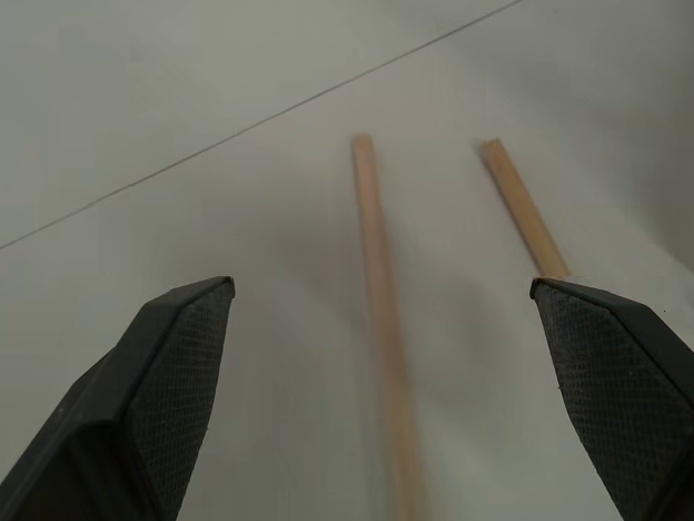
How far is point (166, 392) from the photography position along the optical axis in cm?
6.5

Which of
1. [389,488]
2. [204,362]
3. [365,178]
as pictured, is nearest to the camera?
[204,362]

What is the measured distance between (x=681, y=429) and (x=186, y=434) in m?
0.071

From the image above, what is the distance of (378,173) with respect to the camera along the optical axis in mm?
162

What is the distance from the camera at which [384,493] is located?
113 mm

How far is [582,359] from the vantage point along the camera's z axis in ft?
0.272

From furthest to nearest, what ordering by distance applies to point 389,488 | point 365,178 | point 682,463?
point 365,178
point 389,488
point 682,463

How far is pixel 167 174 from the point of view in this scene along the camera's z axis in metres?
0.160

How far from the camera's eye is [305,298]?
0.137 meters

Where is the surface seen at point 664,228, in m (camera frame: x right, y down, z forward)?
(0.108, -0.011, 0.153)

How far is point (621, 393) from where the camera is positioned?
0.233 feet

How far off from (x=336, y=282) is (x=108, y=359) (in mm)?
83

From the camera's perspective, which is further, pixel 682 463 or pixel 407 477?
pixel 407 477

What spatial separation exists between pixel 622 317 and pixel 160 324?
0.074m

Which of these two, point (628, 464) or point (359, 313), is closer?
point (628, 464)

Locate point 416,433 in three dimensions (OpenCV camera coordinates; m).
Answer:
(0.018, 0.046, 0.119)

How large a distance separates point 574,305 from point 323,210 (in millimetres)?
89

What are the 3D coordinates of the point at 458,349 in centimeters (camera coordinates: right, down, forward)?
(3.2, 2.6, 13.0)

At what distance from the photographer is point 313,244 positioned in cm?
14.7

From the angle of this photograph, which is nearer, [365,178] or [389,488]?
[389,488]

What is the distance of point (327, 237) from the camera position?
148mm

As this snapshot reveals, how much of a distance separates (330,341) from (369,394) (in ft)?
0.062

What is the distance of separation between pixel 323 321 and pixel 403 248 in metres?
0.036
